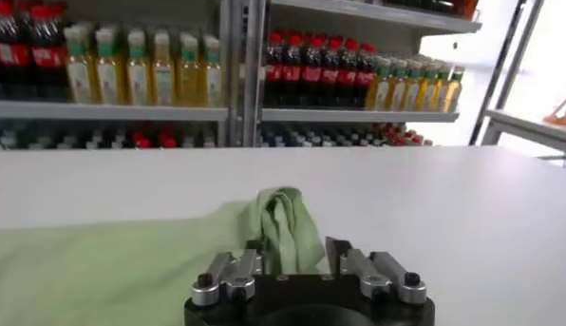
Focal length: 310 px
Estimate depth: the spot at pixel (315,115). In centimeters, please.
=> roughly 109.3 centimeters
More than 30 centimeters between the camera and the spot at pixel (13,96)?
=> yes
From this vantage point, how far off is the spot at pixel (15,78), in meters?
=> roughly 0.798 meters
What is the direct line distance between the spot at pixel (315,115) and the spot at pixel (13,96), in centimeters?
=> roughly 86.7 centimeters
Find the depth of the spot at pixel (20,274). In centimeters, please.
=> roughly 22.1 centimeters
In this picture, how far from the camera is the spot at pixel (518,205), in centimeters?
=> roughly 43.9 centimeters
